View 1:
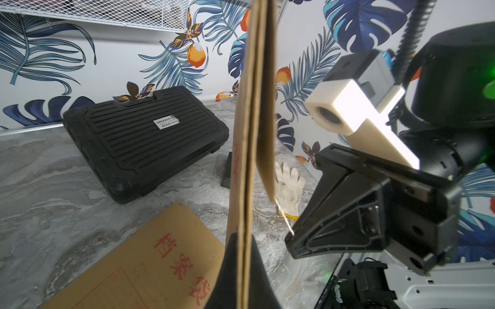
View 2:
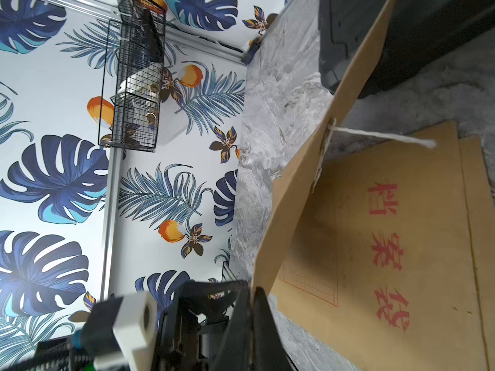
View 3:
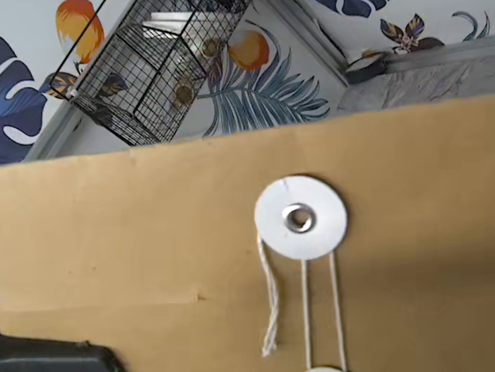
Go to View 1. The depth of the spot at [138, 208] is 41 centimeters.
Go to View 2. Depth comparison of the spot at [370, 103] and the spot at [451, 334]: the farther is the spot at [370, 103].
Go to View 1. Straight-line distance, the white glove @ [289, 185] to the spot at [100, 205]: 54 centimeters.
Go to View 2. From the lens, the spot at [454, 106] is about 19 centimeters away.
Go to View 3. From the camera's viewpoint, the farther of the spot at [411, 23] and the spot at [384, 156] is the spot at [411, 23].
